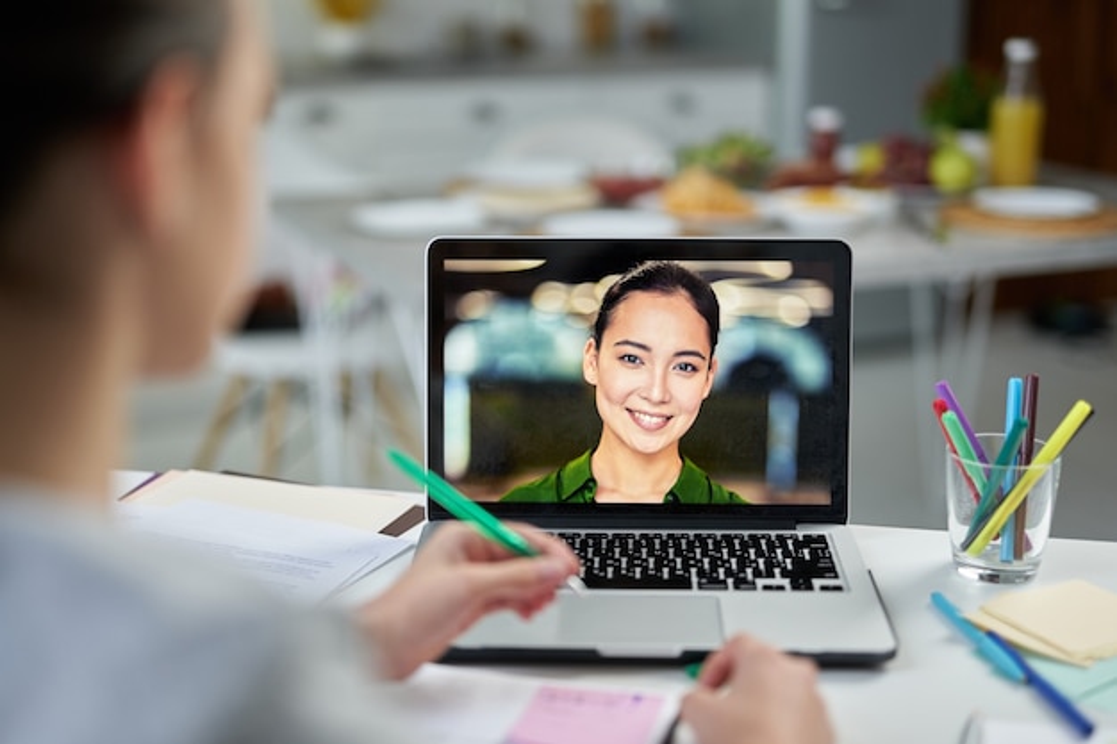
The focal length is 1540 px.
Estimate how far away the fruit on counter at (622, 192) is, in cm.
281.4
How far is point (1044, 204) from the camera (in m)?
2.741
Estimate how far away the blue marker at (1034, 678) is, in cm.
100.5
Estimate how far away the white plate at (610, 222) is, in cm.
254.7
